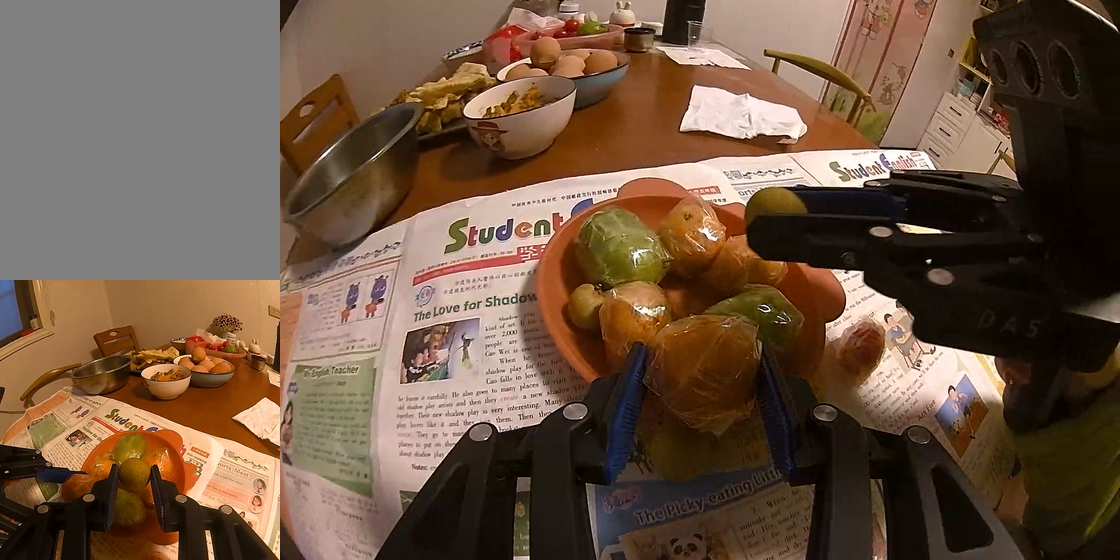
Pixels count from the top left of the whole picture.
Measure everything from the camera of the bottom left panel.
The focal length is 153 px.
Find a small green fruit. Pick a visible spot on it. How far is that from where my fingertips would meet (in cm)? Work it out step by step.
Where the fingertips would meet: at (135, 473), depth: about 12.9 cm
Small green fruit: at (134, 473), depth: about 11.0 cm
Forward = object depth - fingertip depth = 11.0 - 12.9 = -1.9 cm
Right of the fingertips: about -0.1 cm
Down from the fingertips: about -0.6 cm
Straight-line distance = sqrt(forward^2 + right^2 + down^2) = sqrt((-1.9)^2 + (-0.1)^2 + (-0.6)^2) = 2.0 cm
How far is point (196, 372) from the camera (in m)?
0.320
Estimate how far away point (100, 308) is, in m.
0.999
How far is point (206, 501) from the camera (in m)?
0.156
